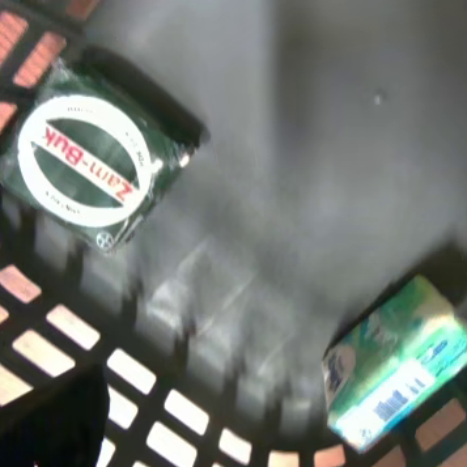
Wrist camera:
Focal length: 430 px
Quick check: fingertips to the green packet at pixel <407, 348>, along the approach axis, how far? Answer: The green packet at pixel <407, 348>: 77 mm.
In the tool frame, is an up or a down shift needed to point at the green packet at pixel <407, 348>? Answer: The gripper should go down.
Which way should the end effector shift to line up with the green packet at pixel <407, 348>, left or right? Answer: Right!
